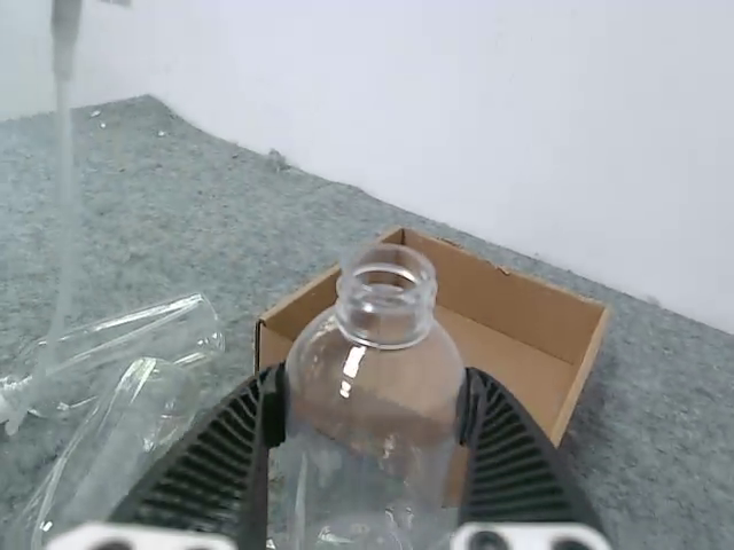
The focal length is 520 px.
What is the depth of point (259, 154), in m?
0.628
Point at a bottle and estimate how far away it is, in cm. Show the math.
Position in the image: (375, 369)
Endpoints: (289, 395), (455, 400)
Span in pixels = √((455 - 289)² + (400 - 395)²) = 166 px
Real span ≈ 3.8 cm
Distance from the camera = focal length · real span / span in pixels = 520 · 3.8 / 166 = 11.9 cm
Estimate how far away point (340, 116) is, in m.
0.553
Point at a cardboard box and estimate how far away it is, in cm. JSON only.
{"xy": [531, 332], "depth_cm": 36.4}
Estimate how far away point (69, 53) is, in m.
0.758
